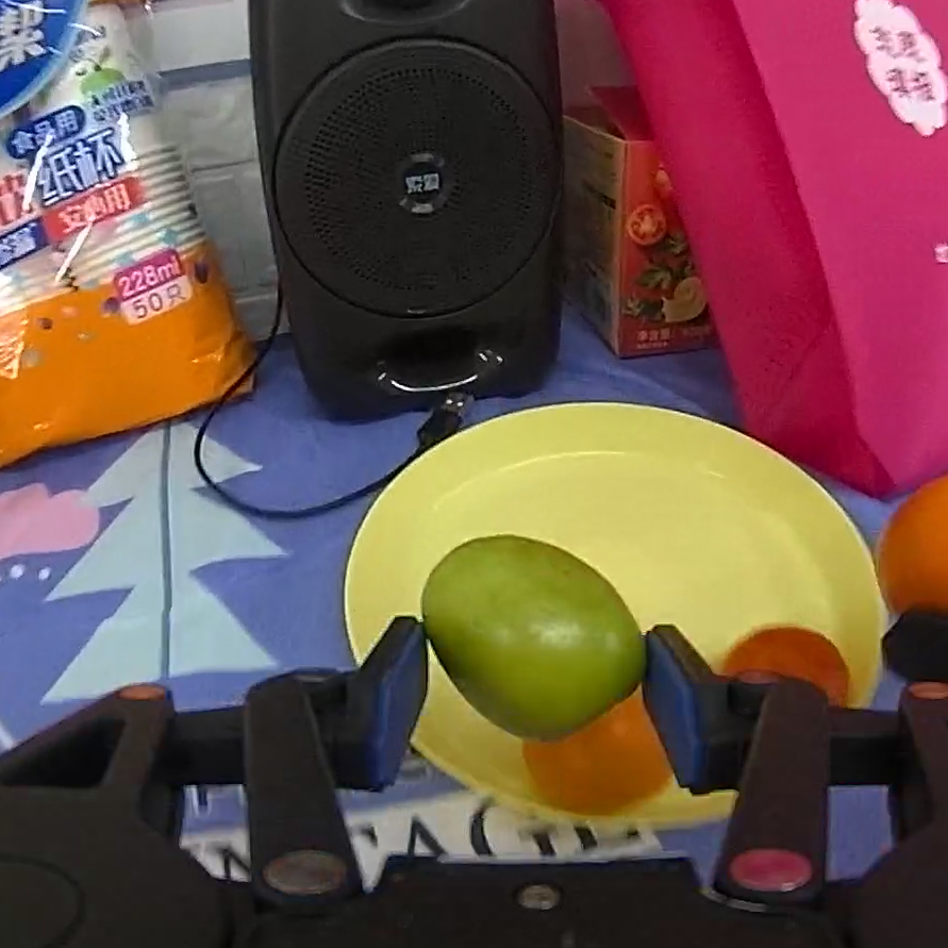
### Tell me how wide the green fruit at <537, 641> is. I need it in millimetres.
roughly 34 millimeters

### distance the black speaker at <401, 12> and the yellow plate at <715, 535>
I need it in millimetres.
roughly 239 millimeters

